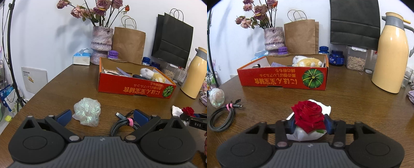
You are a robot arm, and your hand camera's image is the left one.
1. In the real world, how wide is the crumpled shiny wrapper @ (87, 111) (cm)? Use a full sentence.
Edge to edge, the crumpled shiny wrapper @ (87, 111) spans 5.5 cm.
2. Tell me how far into the scene the crumpled shiny wrapper @ (87, 111) sits, measured from the camera. I need it in cm. Use a full sentence.
Looking through the camera, the crumpled shiny wrapper @ (87, 111) is about 18.1 cm away.
